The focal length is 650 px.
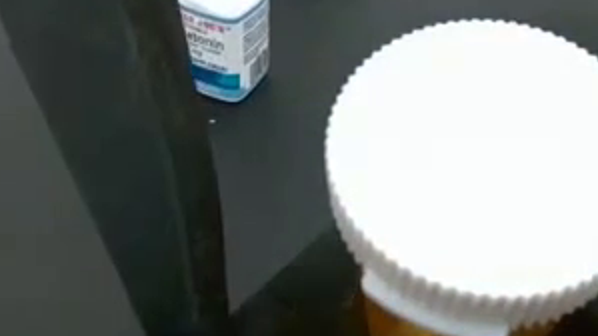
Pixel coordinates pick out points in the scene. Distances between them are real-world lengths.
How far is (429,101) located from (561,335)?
3.8cm

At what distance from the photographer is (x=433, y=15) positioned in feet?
1.303

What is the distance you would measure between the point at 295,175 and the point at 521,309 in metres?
0.263

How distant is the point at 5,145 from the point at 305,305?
281mm

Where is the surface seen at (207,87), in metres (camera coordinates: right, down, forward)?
(-0.046, -0.042, 0.335)

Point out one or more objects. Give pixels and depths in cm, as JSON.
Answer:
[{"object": "white cap", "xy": [495, 165], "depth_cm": 5.1}]

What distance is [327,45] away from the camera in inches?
14.68

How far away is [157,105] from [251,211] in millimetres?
241

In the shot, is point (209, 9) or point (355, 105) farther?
point (209, 9)

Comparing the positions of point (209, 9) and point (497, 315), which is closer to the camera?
point (497, 315)

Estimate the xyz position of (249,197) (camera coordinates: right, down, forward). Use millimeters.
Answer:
(-22, 13, 302)

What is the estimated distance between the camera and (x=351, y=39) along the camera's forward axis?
0.377 m

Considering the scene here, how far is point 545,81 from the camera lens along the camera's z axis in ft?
0.181

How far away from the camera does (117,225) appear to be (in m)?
0.059

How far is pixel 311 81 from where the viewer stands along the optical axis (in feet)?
1.156

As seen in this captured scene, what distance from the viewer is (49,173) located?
1.006ft

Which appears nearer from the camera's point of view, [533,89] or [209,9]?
[533,89]

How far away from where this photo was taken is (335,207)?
5.4 cm
